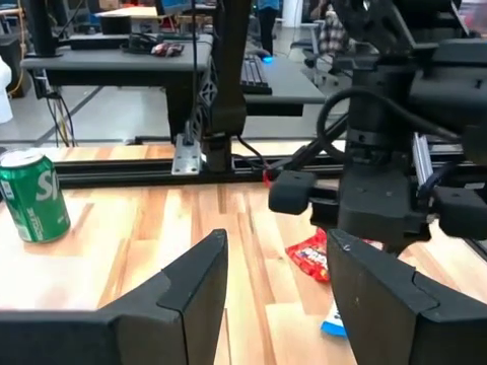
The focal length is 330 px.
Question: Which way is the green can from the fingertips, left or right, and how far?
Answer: 285 millimetres left

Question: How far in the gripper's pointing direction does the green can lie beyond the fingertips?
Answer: Roughly 284 millimetres

